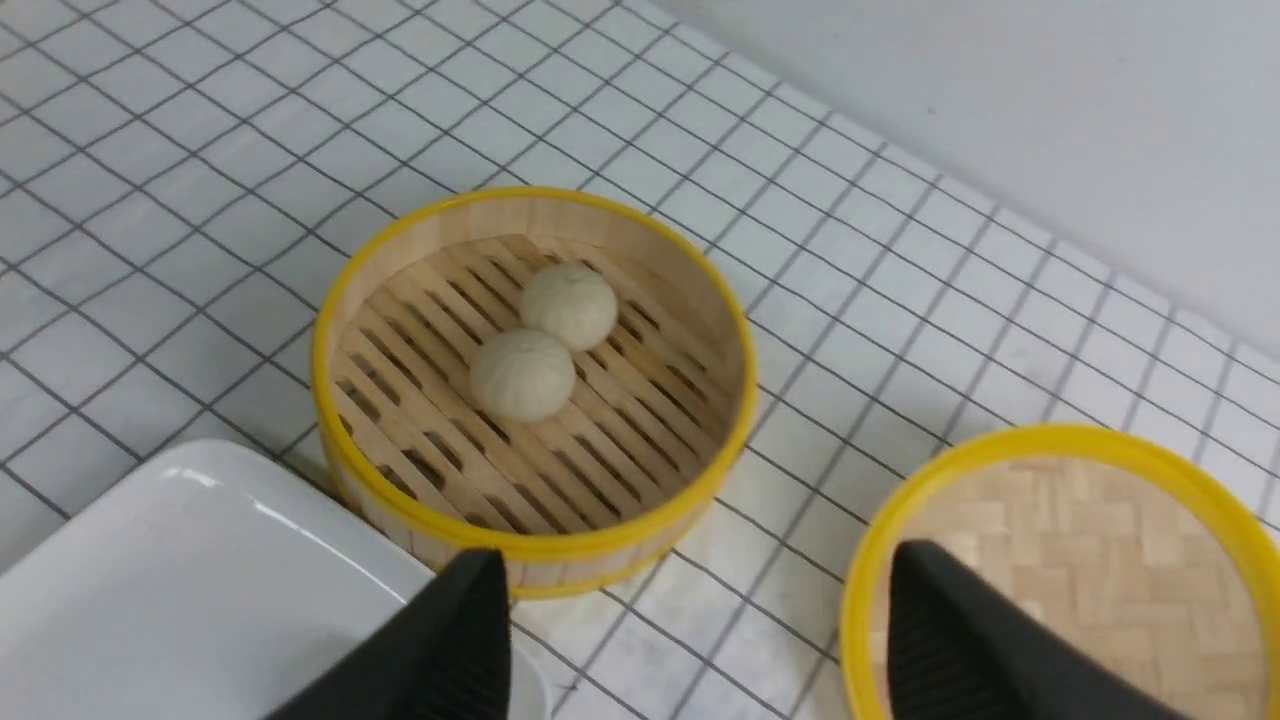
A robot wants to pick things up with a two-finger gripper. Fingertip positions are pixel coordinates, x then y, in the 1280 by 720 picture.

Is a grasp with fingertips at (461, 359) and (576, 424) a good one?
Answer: Yes

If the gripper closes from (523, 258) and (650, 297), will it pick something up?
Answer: No

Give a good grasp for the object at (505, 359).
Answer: [[511, 290], [584, 410]]

